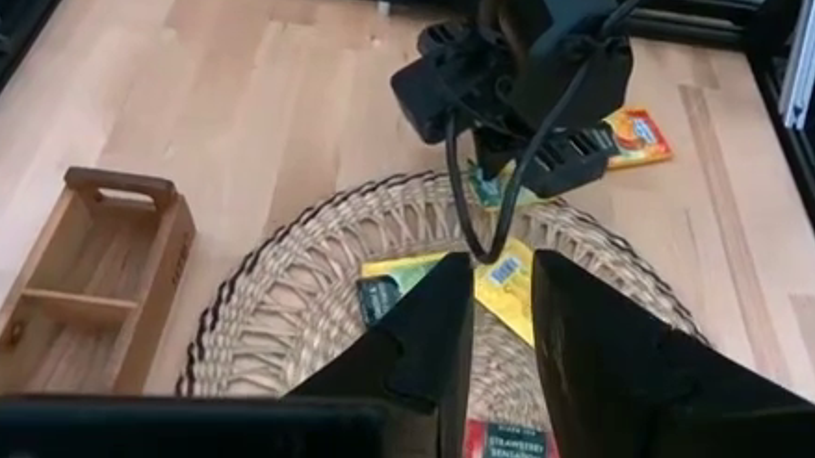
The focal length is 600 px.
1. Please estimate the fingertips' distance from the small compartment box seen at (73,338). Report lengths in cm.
37.5
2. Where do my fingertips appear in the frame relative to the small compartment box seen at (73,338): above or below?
above
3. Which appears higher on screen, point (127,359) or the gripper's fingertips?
the gripper's fingertips
